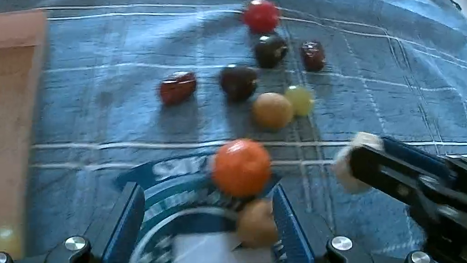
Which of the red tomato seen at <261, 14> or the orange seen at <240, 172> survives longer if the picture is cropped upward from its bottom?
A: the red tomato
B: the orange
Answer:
A
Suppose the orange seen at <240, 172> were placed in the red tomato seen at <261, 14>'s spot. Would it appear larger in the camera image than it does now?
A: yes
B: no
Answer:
B
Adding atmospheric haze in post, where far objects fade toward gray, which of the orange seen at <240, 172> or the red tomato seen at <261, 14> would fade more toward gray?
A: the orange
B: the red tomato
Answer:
B
